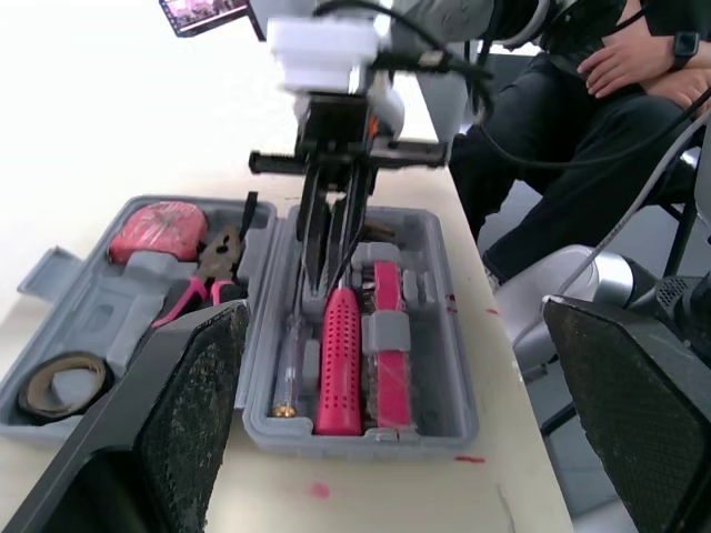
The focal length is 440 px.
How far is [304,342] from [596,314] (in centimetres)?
19.2

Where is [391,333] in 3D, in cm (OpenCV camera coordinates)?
(1.9, 3.7, 25.4)

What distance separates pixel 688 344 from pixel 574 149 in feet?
2.264

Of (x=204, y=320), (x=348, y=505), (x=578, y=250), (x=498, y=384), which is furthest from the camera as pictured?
(x=578, y=250)

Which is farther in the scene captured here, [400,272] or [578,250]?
[578,250]

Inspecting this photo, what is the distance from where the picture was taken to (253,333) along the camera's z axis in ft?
0.817

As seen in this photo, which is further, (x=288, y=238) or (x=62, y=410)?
(x=288, y=238)

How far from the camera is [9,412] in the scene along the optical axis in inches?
8.34

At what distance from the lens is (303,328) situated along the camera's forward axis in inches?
10.28

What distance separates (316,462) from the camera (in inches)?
8.49

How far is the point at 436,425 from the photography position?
22.5cm

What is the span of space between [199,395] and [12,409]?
0.209 meters

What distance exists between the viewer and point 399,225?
13.36 inches

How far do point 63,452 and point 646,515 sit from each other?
87mm

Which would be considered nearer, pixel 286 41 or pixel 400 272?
pixel 286 41

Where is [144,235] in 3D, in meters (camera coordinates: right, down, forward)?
(-0.150, -0.024, 0.305)

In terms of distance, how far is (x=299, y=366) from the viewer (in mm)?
243

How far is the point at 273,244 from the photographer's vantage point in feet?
1.008

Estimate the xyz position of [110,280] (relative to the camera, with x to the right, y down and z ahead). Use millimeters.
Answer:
(-160, 6, 280)

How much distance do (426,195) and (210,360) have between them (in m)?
0.339

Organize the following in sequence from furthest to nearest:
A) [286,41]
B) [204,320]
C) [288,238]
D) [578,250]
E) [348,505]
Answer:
[578,250] → [288,238] → [348,505] → [286,41] → [204,320]

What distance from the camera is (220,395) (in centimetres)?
8.2

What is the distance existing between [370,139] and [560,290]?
275 mm
